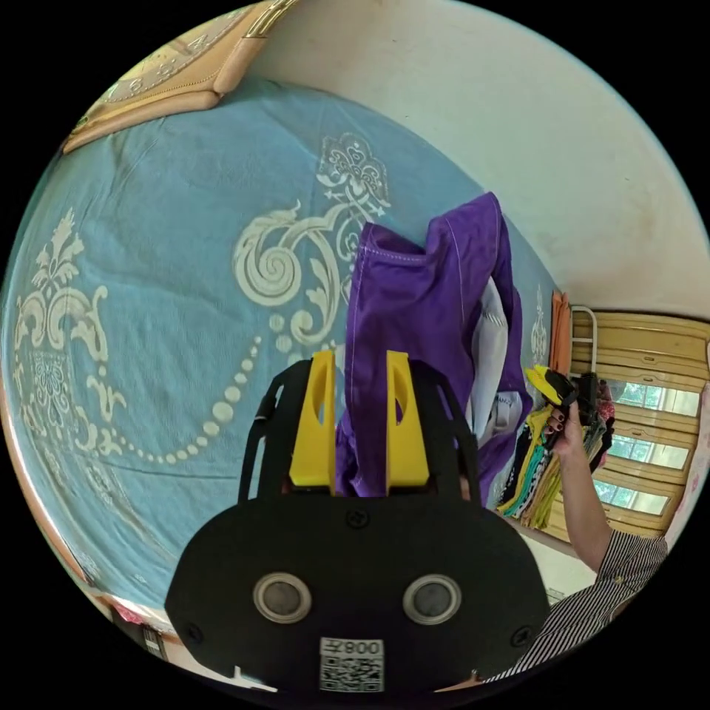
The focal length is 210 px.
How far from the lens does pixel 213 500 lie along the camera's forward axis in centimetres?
16.3

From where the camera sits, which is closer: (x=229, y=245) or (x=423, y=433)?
(x=423, y=433)

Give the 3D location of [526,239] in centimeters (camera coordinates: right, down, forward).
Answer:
(57.2, -41.5, 48.5)

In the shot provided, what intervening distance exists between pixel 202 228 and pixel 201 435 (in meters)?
0.195

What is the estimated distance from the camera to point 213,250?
0.147 meters

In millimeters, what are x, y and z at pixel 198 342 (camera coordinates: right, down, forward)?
(-141, -17, 152)

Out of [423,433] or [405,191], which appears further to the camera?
[405,191]

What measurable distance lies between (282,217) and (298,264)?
0.054 m

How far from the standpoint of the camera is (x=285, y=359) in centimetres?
19.2

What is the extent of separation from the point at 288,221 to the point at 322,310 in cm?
10.1

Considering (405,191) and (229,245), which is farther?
(405,191)

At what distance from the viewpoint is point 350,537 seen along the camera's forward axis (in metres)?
0.043

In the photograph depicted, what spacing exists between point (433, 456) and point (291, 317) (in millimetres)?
171

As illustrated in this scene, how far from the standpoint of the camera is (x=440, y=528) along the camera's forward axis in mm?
43

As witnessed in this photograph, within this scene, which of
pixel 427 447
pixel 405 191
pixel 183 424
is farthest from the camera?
pixel 405 191

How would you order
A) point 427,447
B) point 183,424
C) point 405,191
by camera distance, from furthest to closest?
point 405,191
point 183,424
point 427,447

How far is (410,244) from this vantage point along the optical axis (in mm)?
227

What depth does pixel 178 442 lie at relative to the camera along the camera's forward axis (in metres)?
0.147

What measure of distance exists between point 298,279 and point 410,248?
13.9 cm

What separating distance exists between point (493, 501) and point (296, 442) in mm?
817

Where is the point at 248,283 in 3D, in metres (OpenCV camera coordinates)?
(-0.099, -0.072, 0.168)

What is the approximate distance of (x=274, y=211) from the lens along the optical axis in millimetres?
166

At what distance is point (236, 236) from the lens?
154mm
